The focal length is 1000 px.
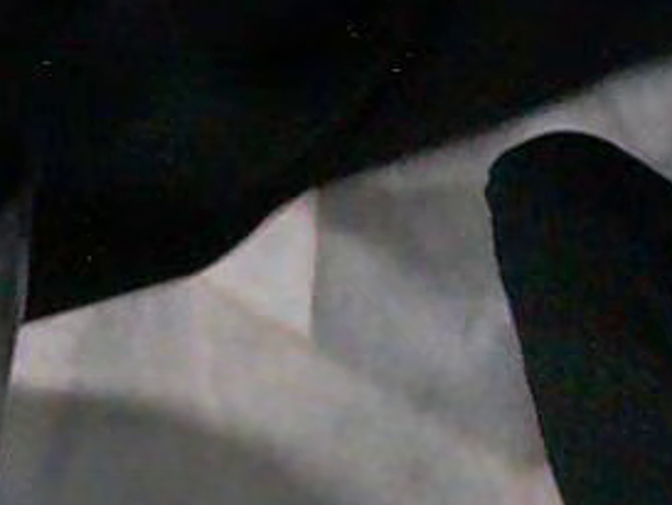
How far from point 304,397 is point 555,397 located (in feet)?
2.204

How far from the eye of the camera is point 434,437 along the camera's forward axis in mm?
780

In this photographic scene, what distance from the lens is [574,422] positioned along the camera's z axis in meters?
0.089

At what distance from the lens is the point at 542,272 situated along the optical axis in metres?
0.095

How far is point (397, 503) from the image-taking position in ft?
2.478

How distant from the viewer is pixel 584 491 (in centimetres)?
8.5

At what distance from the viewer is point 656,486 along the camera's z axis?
0.248 ft

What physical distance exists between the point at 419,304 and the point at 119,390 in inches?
9.74

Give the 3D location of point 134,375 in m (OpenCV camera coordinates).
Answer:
(-0.149, 0.090, 0.732)

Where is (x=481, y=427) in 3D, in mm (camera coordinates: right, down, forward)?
(106, 129, 794)

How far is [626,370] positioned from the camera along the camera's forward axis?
83 mm

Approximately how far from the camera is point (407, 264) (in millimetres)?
825

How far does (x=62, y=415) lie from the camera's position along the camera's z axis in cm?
70.6

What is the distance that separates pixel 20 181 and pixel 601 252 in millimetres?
52

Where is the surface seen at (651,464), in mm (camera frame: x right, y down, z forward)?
(22, 15, 77)
